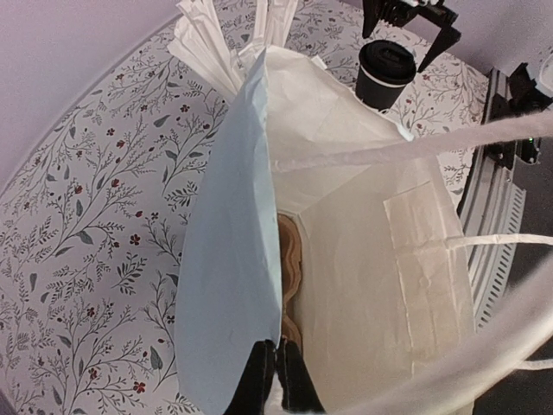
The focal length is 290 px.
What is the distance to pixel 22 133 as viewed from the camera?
1.386 ft

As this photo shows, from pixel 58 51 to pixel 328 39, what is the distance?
0.546 m

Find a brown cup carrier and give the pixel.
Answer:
[289,260]

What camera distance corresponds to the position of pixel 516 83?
370mm

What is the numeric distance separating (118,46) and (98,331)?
0.564 metres

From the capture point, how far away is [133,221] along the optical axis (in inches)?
15.68

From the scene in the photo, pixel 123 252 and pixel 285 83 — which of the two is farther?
pixel 123 252

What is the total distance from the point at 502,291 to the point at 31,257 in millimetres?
767

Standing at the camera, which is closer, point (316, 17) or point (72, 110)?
point (72, 110)

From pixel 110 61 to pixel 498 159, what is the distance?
2.679 feet

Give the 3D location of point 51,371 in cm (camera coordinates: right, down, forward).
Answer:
(-33.7, 25.4, 30.7)

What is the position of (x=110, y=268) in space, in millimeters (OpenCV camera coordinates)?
(-235, 93, 372)

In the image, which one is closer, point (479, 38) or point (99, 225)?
point (99, 225)

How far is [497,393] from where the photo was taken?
0.280 meters

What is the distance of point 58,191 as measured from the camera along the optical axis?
41.6 centimetres

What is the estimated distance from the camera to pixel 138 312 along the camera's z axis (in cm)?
35.0

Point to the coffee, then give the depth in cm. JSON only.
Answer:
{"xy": [384, 73], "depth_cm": 36.5}

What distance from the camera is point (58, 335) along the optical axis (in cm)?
33.0

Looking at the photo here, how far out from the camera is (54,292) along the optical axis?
0.353m
